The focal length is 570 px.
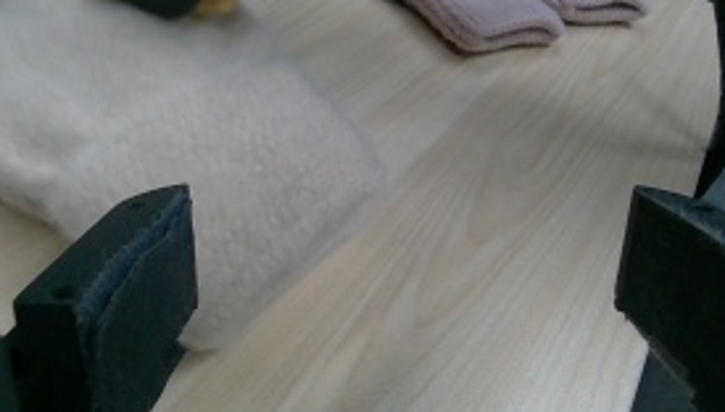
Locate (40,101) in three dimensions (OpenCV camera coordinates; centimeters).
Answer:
(-7.6, -2.5, 13.3)

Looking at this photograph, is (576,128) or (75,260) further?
(576,128)

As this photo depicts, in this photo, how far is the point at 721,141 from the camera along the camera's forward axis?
0.285 meters

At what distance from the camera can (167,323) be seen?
0.083m

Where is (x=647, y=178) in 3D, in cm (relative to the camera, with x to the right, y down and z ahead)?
(12.9, -1.3, 26.0)

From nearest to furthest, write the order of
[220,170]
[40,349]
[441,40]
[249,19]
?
[40,349], [220,170], [249,19], [441,40]

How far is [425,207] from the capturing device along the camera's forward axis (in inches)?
8.38

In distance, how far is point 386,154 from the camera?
22.6 centimetres

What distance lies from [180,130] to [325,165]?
0.039m

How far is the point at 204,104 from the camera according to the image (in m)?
0.144

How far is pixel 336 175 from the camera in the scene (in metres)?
0.157

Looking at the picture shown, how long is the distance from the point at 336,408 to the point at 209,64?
0.097 m

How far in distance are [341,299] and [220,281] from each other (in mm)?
47

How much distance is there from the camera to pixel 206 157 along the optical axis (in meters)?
0.142

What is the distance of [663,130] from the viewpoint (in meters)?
0.289

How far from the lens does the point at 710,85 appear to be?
335 mm

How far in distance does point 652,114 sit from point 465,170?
13.1cm

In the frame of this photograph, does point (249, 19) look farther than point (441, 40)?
No

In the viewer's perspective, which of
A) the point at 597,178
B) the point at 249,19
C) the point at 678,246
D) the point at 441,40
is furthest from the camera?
the point at 441,40

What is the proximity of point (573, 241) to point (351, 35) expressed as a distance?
14.0 centimetres

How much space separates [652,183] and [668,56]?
134 millimetres

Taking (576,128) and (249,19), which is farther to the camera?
(576,128)

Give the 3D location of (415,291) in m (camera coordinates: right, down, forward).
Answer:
(0.017, 0.028, 0.187)
